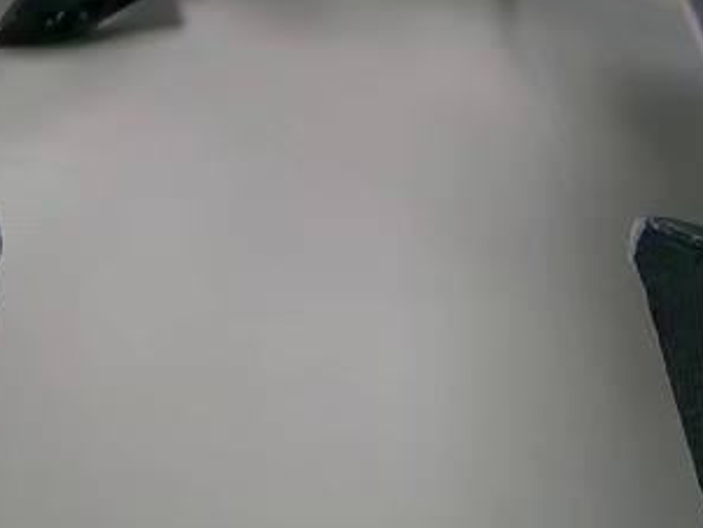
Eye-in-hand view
how far away is the surface at column 659, row 183 from the camera in this shot
299 mm
I'd like to know the distance between the surface at column 302, row 157 and the surface at column 533, row 339.
95 mm
please estimate depth for the surface at column 482, row 241
279 mm
Do you think the surface at column 468, row 426 or the surface at column 302, row 157 is closer to the camera?
the surface at column 468, row 426
From the camera, how far is the surface at column 351, row 379?
243 mm
